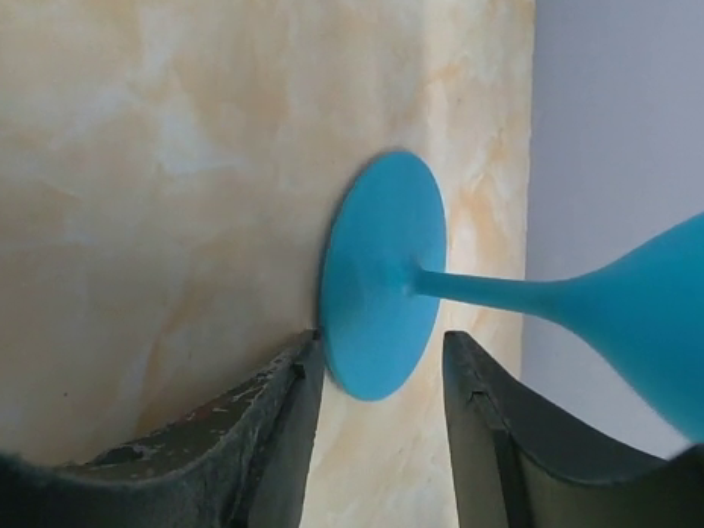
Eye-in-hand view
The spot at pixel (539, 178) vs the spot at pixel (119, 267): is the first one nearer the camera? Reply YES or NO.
NO.

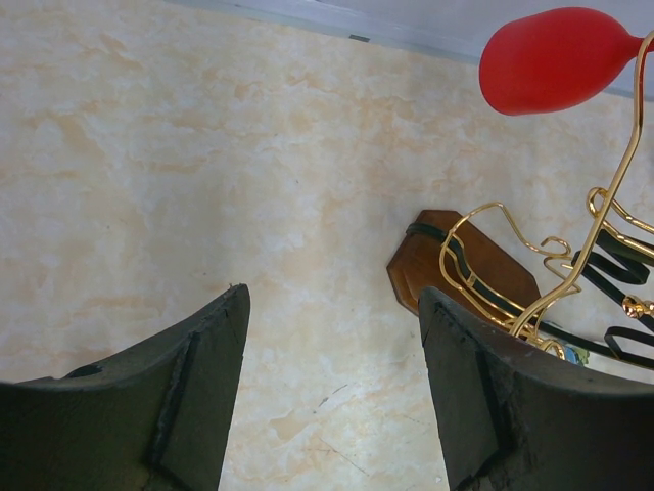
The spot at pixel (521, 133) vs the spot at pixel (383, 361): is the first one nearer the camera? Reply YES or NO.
NO.

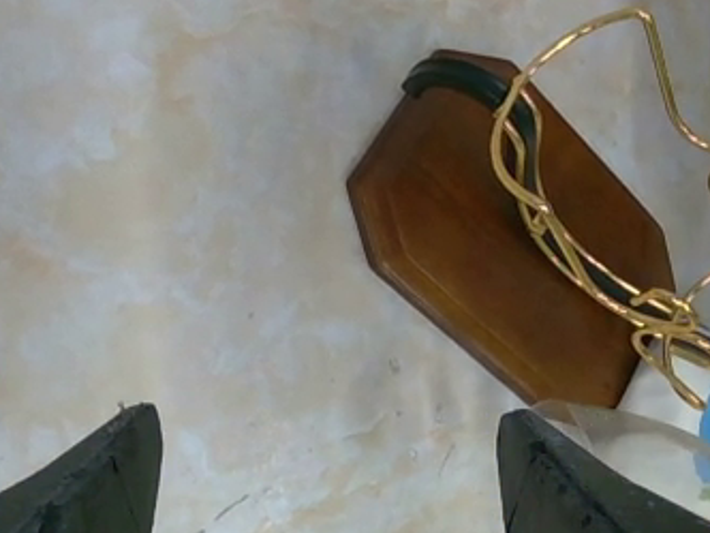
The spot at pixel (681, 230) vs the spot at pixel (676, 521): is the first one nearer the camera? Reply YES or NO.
NO.

